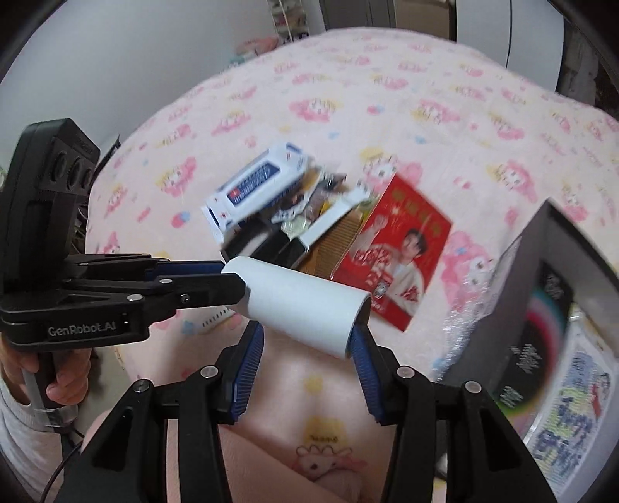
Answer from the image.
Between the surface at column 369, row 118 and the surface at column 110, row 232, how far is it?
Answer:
approximately 21.1 inches
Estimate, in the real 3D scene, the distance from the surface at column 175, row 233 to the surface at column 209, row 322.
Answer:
approximately 5.9 inches
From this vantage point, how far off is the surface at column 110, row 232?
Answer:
approximately 14.0 inches
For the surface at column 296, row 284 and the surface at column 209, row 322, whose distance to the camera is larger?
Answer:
the surface at column 209, row 322
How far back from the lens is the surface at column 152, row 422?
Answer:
approximately 2.0 inches
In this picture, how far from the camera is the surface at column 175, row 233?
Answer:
approximately 12.0 inches
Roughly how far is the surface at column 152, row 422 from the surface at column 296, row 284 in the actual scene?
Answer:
approximately 4.0 inches
